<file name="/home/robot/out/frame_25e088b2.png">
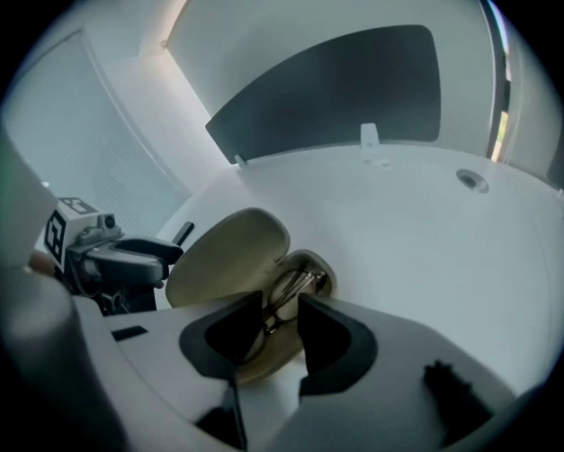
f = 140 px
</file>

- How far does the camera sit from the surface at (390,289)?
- The distance from the camera to the surface at (390,289) comes out to 10.4 cm.
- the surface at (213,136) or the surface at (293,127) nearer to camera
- Of the surface at (213,136) and the surface at (293,127), the one in front from the camera's view is the surface at (293,127).
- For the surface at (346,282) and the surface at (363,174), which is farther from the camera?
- Between the surface at (346,282) and the surface at (363,174), the greater distance from the camera belongs to the surface at (363,174).
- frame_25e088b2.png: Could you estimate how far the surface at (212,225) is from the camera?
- From where the picture was taken, the surface at (212,225) is about 34.1 cm away.
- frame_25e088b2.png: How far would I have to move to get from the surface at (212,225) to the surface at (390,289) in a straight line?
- A string stretched from the surface at (212,225) to the surface at (390,289) would measure 38.1 cm.
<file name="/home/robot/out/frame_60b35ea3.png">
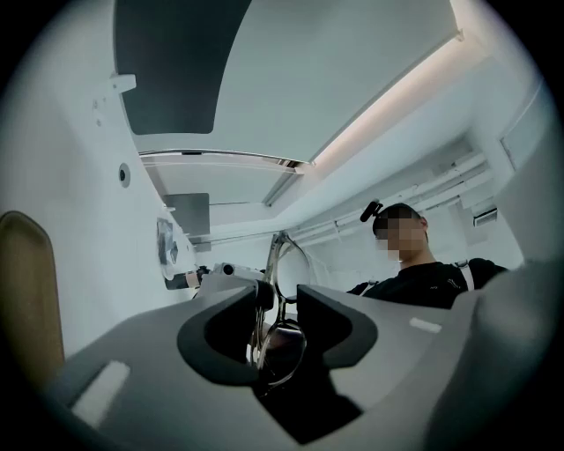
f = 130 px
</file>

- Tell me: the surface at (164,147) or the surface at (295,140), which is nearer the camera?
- The surface at (164,147) and the surface at (295,140) differ in depth, and the closer of them is the surface at (164,147).
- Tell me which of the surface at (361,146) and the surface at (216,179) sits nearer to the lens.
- Between the surface at (361,146) and the surface at (216,179), the one more in the foreground is the surface at (361,146).
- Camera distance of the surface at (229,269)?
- The distance between the lens and the surface at (229,269) is 20.7 cm.
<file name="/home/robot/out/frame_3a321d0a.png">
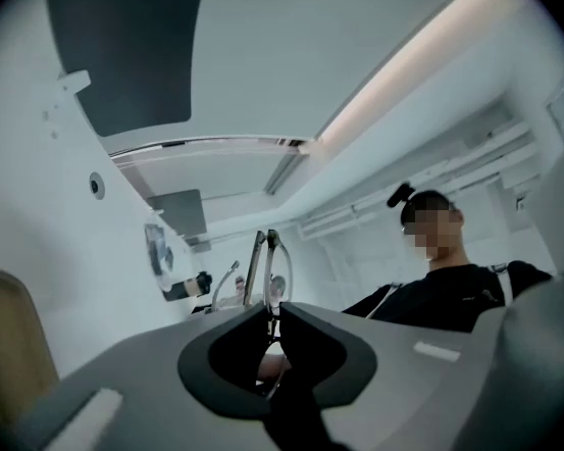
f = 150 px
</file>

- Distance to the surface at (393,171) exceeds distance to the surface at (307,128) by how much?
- The surface at (393,171) sits deeper in the scene than the surface at (307,128), by 75.7 cm.
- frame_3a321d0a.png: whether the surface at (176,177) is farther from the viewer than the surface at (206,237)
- No.
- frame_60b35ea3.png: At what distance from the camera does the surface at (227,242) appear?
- Seen from the camera, the surface at (227,242) lies at a depth of 257.5 cm.
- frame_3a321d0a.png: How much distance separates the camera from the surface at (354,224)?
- The surface at (354,224) sits 212.1 cm from the camera.
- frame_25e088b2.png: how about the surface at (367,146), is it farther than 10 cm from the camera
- Yes.
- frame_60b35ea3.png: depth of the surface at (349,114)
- The range from the camera to the surface at (349,114) is 56.2 cm.
